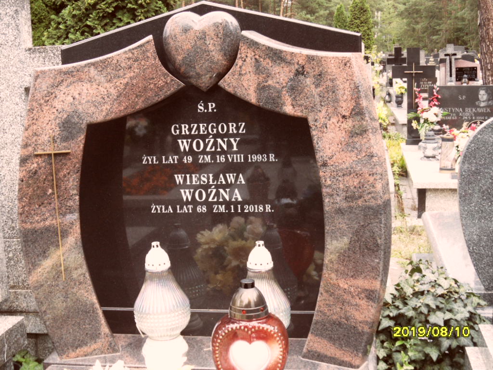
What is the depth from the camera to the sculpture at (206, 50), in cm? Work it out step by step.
Edges: (205, 14), (205, 91)
Actual size across the line of sight ≈ 22.2 cm
Size in the image = 91 - 14 = 77 px
Focal length ≈ 710 px
Depth = focal length * actual size / size in the image = 710 * 22.2 / 77 = 204.7 cm
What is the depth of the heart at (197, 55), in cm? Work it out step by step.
Edges: (205, 13), (205, 90)
Actual size across the line of sight ≈ 22.1 cm
Size in the image = 90 - 13 = 77 px
Depth = focal length * actual size / size in the image = 710 * 22.1 / 77 = 203.8 cm
